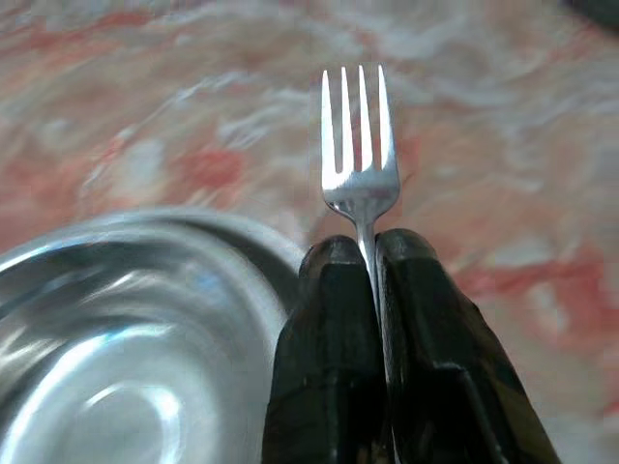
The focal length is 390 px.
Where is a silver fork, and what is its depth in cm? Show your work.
Location: (364, 193)
Edge pixels: (324, 198), (399, 188)
Size in the image = sqrt((399 - 324)^2 + (198 - 188)^2) = 76 px
Actual size: about 2.2 cm
Distance = focal length * actual size / size in the image = 390 * 2.2 / 76 = 11.3 cm
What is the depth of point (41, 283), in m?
0.15
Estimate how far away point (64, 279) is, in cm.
15.4
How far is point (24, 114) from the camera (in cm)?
30.1
